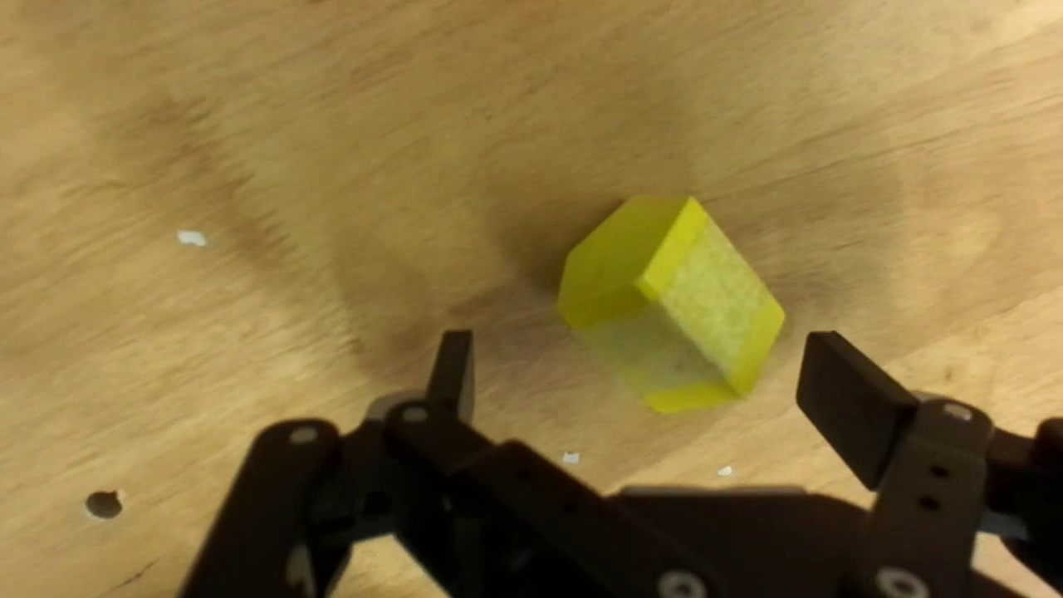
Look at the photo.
Does the block fit in 30 mm of space side to side? True or false?
False
